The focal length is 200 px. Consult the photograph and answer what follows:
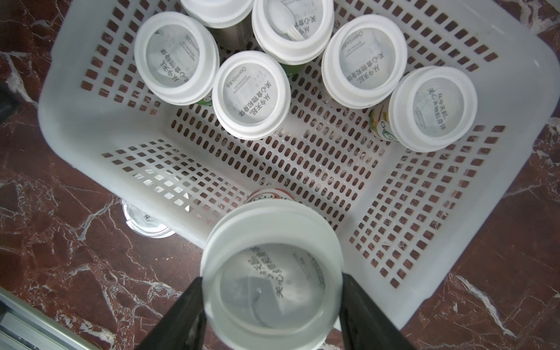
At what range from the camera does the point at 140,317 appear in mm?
286

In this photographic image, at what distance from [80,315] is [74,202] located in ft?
0.512

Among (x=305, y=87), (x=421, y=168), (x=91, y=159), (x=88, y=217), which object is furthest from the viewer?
(x=88, y=217)

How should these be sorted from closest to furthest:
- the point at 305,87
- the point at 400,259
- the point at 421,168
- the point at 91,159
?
the point at 91,159, the point at 400,259, the point at 421,168, the point at 305,87

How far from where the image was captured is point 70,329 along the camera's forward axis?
0.288 metres

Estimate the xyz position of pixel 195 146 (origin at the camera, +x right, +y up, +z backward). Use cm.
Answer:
(-10.4, 3.1, -25.6)

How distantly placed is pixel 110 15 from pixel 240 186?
0.187 meters

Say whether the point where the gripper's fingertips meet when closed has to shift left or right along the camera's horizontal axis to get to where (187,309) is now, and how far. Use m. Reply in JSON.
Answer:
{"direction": "left", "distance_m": 0.032}

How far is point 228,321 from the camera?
85mm

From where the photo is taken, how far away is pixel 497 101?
174 millimetres

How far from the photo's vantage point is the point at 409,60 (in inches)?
8.00

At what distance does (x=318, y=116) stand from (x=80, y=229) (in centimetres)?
35.7

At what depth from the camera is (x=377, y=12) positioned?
181mm

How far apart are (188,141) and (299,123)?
145 mm

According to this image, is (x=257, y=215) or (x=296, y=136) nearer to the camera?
(x=257, y=215)

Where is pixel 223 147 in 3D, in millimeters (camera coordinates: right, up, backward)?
(-67, 30, -255)

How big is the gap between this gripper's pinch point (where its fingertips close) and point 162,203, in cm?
12.2

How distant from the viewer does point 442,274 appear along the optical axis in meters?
0.166

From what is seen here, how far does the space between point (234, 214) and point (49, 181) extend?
33.8 cm

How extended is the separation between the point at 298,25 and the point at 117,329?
435mm

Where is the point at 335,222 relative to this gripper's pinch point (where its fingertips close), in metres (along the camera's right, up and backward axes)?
(0.081, -0.013, -0.169)

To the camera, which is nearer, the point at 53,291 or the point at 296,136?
the point at 296,136

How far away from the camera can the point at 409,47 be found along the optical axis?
0.631ft

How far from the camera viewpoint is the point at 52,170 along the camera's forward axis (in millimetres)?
265

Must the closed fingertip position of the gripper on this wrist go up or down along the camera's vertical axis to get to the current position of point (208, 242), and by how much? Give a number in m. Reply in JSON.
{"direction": "up", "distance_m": 0.020}

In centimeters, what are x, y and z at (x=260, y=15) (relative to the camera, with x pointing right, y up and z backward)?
(-1.2, 12.1, -16.3)
